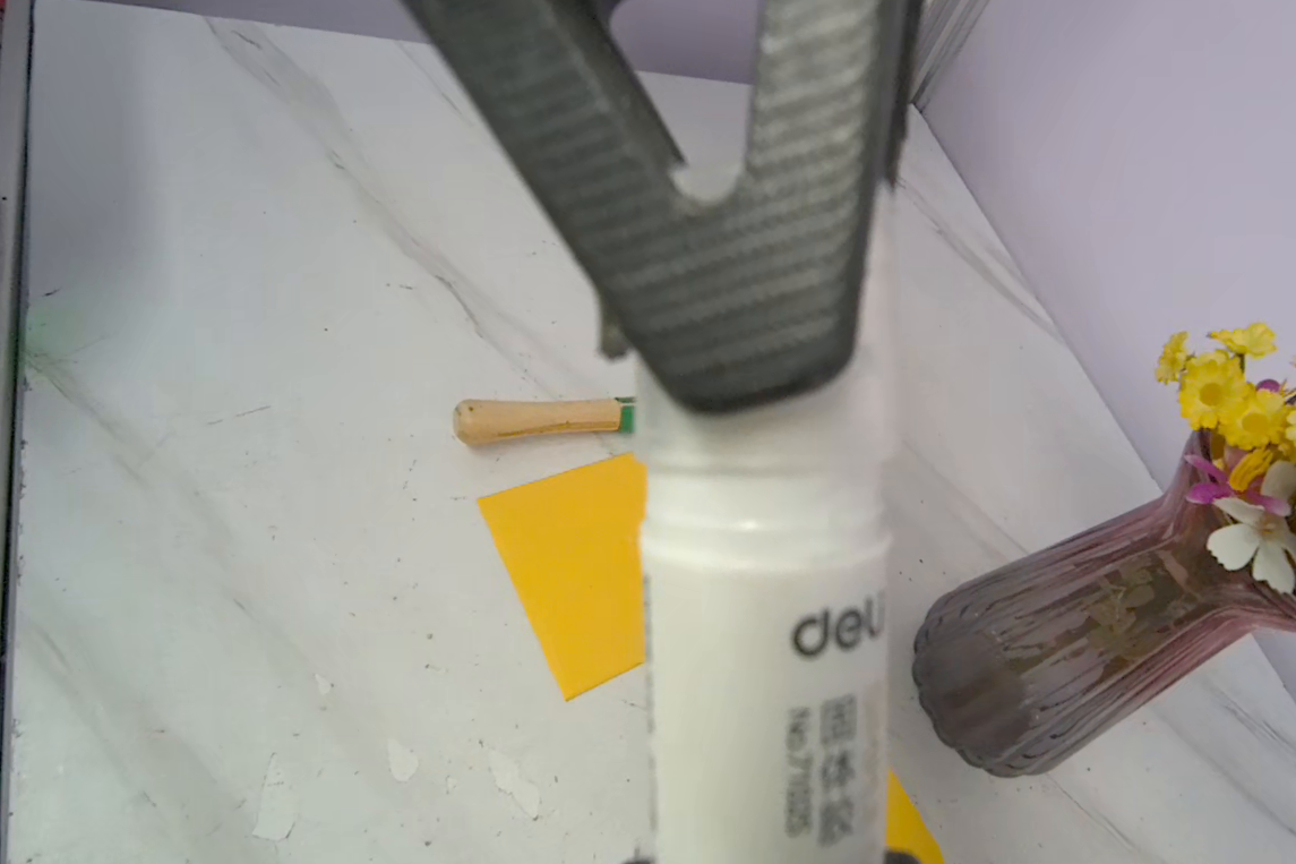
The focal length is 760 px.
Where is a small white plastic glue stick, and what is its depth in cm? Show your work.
Position in the image: (763, 545)
Endpoints: (649, 677), (887, 674)
Apparent size = √((887 - 649)² + (677 - 674)²) = 238 px
Physical size ≈ 2.3 cm
Depth = focal length · physical size / apparent size = 760 · 2.3 / 238 = 7.3 cm
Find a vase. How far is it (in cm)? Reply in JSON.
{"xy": [1064, 639], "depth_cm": 35.7}
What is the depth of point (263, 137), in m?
0.47
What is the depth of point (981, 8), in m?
0.76
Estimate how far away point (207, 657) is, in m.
0.32
